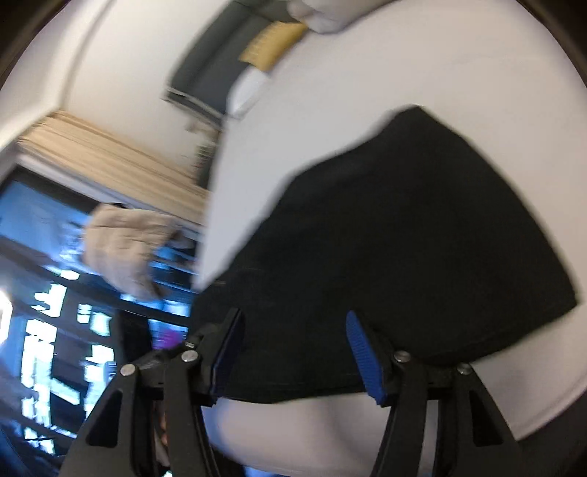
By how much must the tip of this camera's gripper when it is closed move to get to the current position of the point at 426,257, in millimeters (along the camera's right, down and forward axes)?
(100, -34, 19)

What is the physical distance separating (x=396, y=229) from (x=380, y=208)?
0.028 meters

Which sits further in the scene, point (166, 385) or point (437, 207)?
point (437, 207)

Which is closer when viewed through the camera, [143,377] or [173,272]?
[143,377]

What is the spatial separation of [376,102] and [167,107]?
1880 mm

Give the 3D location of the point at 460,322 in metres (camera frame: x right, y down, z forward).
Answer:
(0.107, 0.044, 0.110)

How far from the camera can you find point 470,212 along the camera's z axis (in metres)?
0.127

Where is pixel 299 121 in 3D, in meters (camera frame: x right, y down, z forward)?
(0.017, -0.290, 0.441)

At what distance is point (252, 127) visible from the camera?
0.784m

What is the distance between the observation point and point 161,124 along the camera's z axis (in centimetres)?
147.1

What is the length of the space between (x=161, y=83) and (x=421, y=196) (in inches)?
80.22

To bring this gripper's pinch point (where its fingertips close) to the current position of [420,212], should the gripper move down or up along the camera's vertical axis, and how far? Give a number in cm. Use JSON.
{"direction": "up", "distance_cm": 7.0}

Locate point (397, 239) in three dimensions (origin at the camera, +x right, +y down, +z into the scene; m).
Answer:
(0.086, -0.011, 0.171)

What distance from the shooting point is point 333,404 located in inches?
6.30

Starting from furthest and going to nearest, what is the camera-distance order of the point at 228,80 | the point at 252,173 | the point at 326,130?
1. the point at 228,80
2. the point at 252,173
3. the point at 326,130

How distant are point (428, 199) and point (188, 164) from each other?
2.095 metres

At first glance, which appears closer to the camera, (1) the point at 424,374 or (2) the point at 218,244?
(1) the point at 424,374

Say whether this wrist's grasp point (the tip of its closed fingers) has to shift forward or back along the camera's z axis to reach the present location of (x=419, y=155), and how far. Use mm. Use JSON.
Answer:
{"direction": "forward", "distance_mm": 45}

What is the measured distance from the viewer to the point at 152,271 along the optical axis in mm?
1007

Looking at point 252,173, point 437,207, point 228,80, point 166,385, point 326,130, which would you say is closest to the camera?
point 166,385

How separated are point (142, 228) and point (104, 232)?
0.226 m

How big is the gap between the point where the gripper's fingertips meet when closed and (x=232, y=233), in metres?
0.389

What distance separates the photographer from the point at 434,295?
0.133 metres

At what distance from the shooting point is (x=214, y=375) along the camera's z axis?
73 millimetres

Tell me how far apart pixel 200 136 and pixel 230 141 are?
0.890 m

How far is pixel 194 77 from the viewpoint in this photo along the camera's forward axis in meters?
1.210

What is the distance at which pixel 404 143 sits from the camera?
7.52 inches
